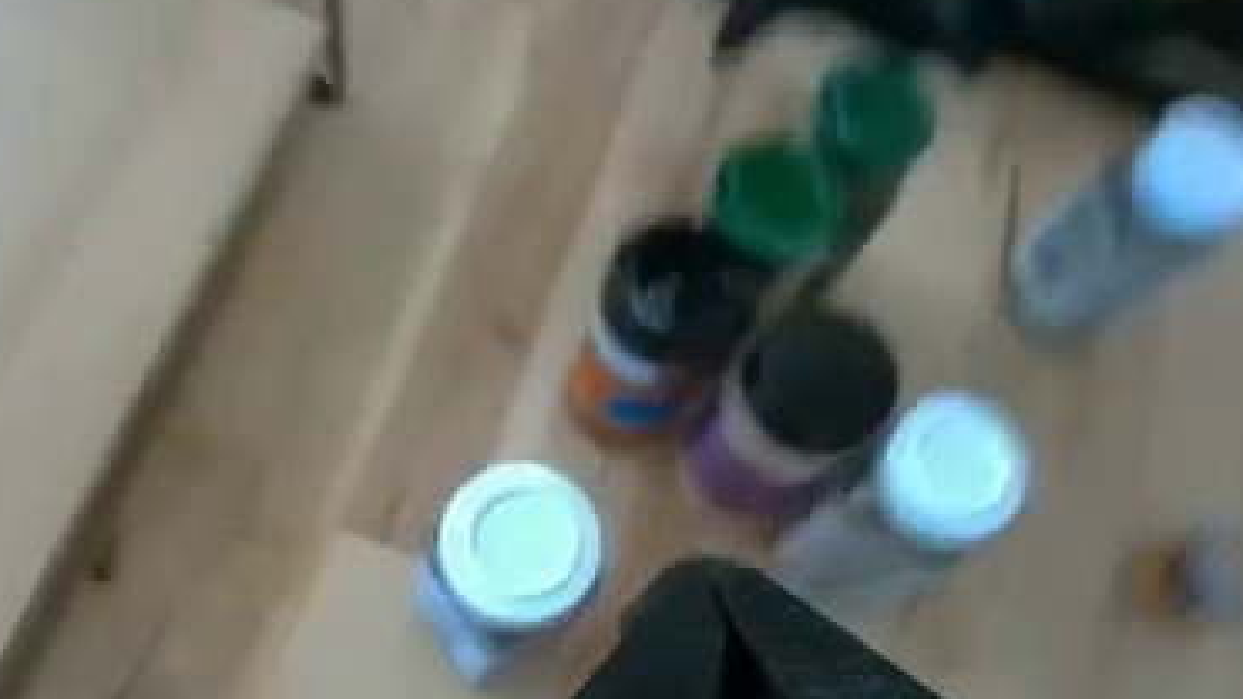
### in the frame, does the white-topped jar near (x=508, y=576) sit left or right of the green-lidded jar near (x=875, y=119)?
Left

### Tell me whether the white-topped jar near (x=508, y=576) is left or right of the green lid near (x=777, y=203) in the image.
Left

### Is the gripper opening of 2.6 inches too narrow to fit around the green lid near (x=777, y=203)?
No

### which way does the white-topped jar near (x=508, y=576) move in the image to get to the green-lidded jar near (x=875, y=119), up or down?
Up

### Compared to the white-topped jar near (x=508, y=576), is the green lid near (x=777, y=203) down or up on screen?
Up

